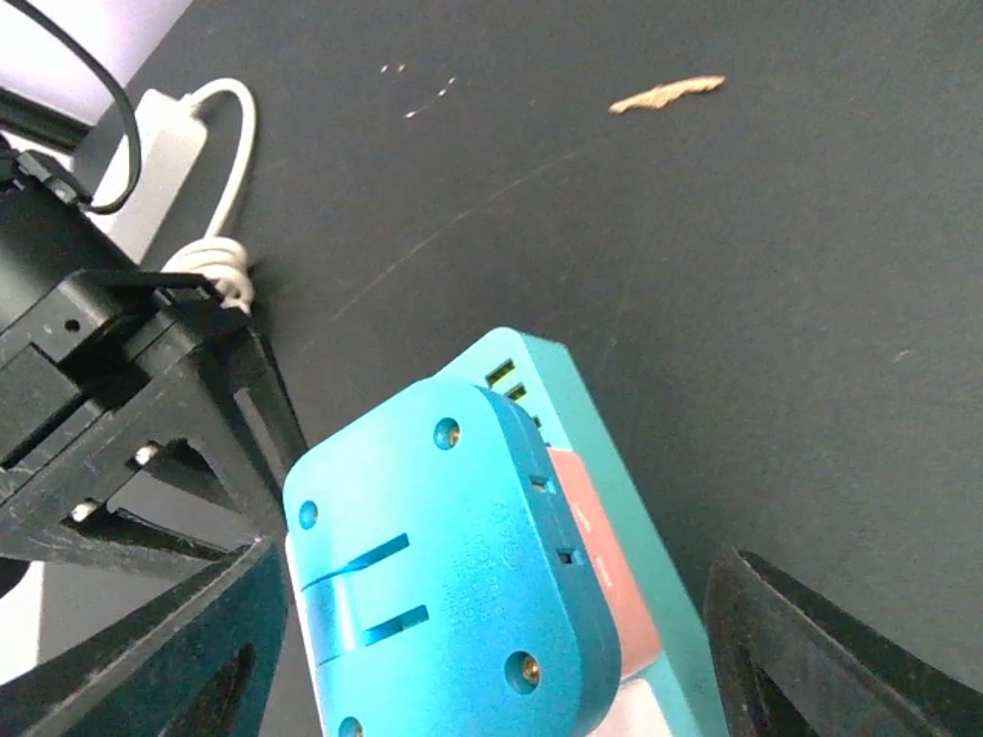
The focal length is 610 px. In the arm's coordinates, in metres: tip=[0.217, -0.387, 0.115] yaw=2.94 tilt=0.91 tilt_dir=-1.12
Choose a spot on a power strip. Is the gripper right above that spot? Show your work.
Power strip: at (172, 134)
Spot straight below the gripper: (498, 581)
Gap right in the picture: about -0.340 m
Gap up in the picture: about 0.265 m
Picture right, in the arm's axes = (cos(yaw), sin(yaw)) = (cos(2.94), sin(2.94)) = (-0.980, 0.200)
Picture up, in the arm's axes = (-sin(yaw), cos(yaw)) = (-0.200, -0.980)
Move = gap right * picture right + gap up * picture up = -0.340 * (-0.980, 0.200) + 0.265 * (-0.200, -0.980) = (0.280, -0.328) m
New position = tip + move = (0.217, -0.387) + (0.280, -0.328) = (0.497, -0.715) m
Length of the move = sqrt(0.280^2 + (-0.328)^2) = 0.431 m
Lined up (within 0.02 m)? 0.431 >= 0.02, so no
